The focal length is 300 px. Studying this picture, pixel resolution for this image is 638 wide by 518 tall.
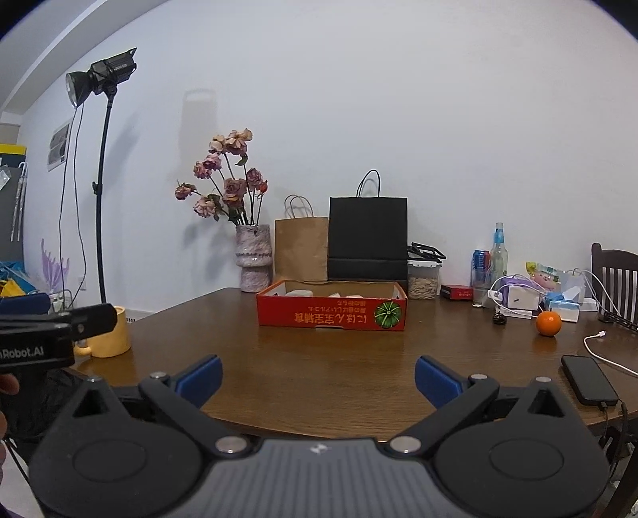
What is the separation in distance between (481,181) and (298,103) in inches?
29.21

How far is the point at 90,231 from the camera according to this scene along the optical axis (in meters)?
1.35

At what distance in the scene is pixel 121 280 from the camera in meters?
1.33

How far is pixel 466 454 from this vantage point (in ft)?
0.16

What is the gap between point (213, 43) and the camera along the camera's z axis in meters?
1.00

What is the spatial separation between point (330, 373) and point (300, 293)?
0.40 meters

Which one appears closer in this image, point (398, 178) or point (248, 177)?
point (248, 177)

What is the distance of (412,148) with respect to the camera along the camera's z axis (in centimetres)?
92.9

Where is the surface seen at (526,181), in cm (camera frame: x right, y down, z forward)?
(75.9, -38.9, 84.4)

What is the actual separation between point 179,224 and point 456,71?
132.2 centimetres

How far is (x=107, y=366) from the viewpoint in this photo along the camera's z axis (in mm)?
404

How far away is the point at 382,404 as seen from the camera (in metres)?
0.34

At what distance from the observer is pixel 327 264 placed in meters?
0.98

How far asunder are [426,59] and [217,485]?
1.29 meters

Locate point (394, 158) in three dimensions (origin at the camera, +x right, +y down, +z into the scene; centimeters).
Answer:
(26.3, -45.4, 95.1)

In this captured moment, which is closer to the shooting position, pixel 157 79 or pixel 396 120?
pixel 396 120

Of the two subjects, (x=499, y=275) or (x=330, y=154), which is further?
(x=330, y=154)

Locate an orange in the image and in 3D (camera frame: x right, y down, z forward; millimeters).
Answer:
(548, 322), at (505, 78, 511)
